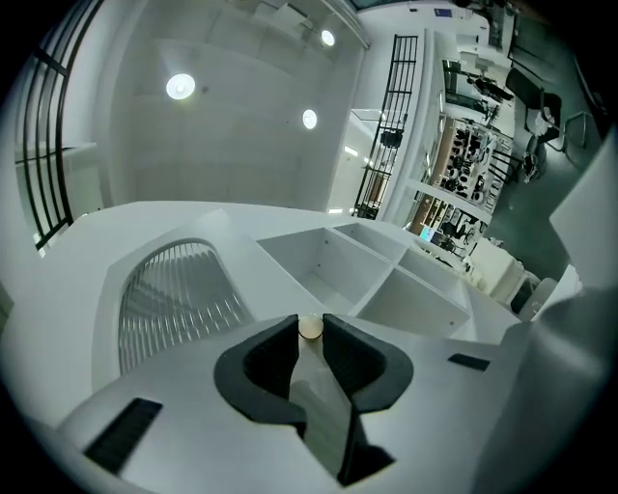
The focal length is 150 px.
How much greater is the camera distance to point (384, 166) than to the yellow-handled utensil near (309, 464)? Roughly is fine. There isn't a yellow-handled utensil in this view.
